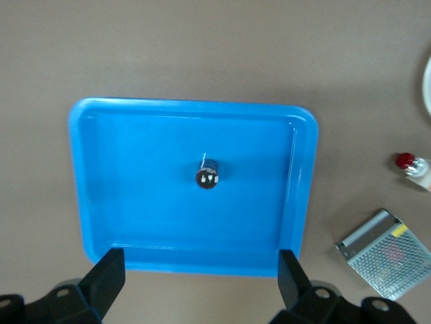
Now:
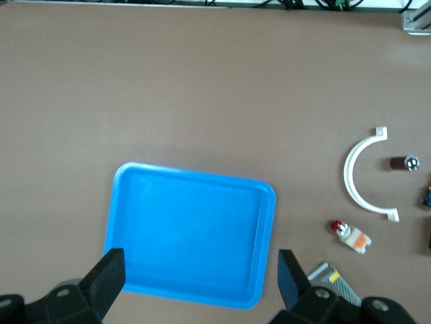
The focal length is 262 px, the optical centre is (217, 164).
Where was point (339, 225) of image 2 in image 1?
[410, 161]
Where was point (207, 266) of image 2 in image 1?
[224, 229]
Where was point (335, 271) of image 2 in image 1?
[401, 223]
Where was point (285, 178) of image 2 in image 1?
[330, 96]
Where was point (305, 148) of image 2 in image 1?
[364, 44]
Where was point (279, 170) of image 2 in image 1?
[321, 84]
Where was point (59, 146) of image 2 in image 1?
out of view
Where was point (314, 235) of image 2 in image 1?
[370, 175]
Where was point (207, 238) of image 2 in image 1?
[219, 193]
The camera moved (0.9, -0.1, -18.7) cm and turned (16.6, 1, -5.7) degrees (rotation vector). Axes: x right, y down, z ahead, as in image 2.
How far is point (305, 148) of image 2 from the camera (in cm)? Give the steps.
In image 1: (364, 44)
Lens distortion: small
Without the rotation = (364, 44) rotated by (-16.6, -1, 5.7) degrees = (354, 141)
Shift in x = 354 - 305 = 49 px
Pixels from centre = 354 - 217 = 137 px
Depth = (focal length * move right - pixels from centre * move ahead) / shift = (262 * 0.9 - 137 * (-18.7)) / 49 = (235.8 - (-2561.9)) / 49 = 2797.7 / 49 = 57.1 cm
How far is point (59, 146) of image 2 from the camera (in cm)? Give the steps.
In image 1: out of view, so can't triangulate
Estimated depth ≈ 56.3 cm
